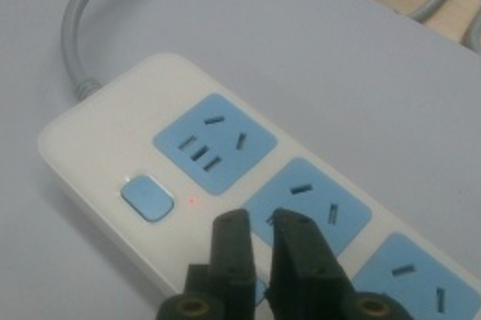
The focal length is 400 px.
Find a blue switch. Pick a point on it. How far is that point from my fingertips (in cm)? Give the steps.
Where the fingertips would meet: pixel (256, 239), depth ≈ 11.2 cm
Blue switch: pixel (145, 196), depth ≈ 13.7 cm
Forward = object depth - fingertip depth = 13.7 - 11.2 = 2.5 cm
Right of the fingertips ≈ -3.6 cm
Down from the fingertips ≈ -1.3 cm
Straight-line distance = sqrt(forward^2 + right^2 + down^2) = sqrt(2.5^2 + (-3.6)^2 + (-1.3)^2) = 4.6 cm
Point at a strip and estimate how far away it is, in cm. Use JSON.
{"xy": [111, 141], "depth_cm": 14.7}
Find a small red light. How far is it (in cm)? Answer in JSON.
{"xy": [191, 200], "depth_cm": 13.7}
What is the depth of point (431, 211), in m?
0.173
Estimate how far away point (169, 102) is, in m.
0.155
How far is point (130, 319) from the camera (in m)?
0.148
